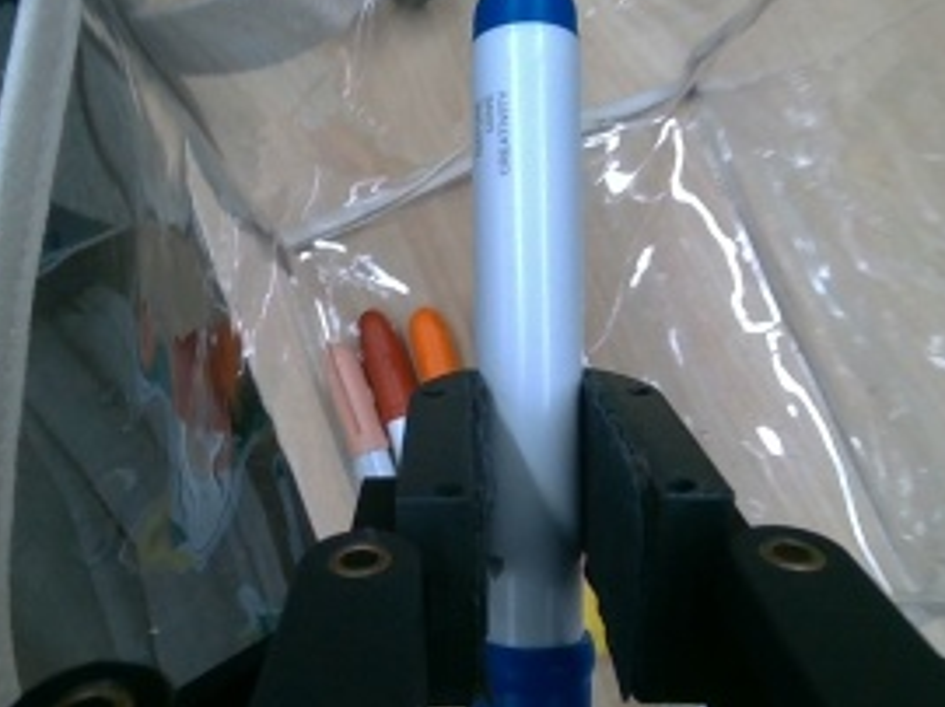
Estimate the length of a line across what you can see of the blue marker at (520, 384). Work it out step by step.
Real size ≈ 1.4 cm
Edges: (488, 384), (579, 384)
Apparent size = 579 − 488 = 91 px
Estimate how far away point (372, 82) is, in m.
0.342
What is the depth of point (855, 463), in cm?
30.9
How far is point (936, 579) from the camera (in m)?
0.301
